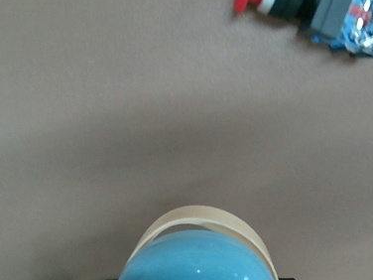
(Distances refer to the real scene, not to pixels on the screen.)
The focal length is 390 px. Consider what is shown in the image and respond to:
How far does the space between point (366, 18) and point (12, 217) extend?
0.751ft

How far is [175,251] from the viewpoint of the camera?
12.1cm

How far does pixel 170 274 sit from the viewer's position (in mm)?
116

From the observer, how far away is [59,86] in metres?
0.228

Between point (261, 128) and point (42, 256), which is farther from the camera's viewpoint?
point (42, 256)

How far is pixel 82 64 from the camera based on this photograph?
22.4 cm

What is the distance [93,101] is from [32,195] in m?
0.069

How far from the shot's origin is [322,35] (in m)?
0.188

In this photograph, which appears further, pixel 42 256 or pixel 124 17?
pixel 42 256

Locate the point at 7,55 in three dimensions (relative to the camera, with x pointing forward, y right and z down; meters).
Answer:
(0.228, -0.100, -0.047)

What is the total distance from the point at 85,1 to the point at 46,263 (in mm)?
159

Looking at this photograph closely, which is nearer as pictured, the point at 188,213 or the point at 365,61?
the point at 188,213

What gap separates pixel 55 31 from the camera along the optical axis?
0.223m

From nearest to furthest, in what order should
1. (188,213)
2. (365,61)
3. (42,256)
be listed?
(188,213), (365,61), (42,256)

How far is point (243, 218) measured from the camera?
0.230 m

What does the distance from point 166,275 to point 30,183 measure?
0.492 ft

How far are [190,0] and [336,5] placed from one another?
0.078 meters

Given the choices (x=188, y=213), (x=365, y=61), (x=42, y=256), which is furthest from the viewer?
(x=42, y=256)

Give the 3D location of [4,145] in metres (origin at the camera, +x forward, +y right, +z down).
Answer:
(0.236, -0.106, 0.003)

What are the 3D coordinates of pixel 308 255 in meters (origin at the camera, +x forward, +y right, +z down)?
(0.231, 0.077, 0.072)

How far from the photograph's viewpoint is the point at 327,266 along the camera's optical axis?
0.757 ft

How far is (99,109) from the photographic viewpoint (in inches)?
8.95

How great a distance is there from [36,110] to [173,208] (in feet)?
0.319
